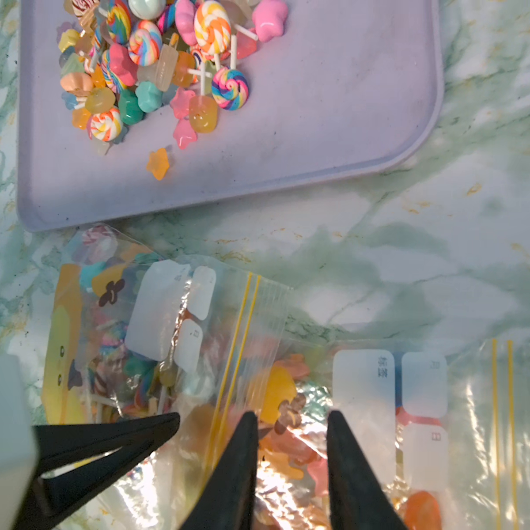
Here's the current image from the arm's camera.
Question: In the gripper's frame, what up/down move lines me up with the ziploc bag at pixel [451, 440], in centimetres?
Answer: Go 4.0 centimetres down.

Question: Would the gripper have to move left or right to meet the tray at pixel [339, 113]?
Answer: Easy: right.

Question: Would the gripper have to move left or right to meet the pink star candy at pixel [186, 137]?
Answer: Easy: left.

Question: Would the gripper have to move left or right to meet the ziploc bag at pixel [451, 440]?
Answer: Easy: right.

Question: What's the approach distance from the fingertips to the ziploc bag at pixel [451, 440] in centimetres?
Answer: I'd say 2.4 centimetres.

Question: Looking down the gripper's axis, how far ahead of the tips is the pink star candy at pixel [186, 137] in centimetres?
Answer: 17.0 centimetres from the fingertips.

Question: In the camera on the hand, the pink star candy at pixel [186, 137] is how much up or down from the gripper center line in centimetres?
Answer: Shift 6.6 centimetres up to line up.

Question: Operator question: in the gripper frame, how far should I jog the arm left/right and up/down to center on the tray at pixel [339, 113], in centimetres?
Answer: The gripper should go 3.1 centimetres right and 8.2 centimetres up.

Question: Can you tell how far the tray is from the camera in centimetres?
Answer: 17.5 centimetres from the camera.

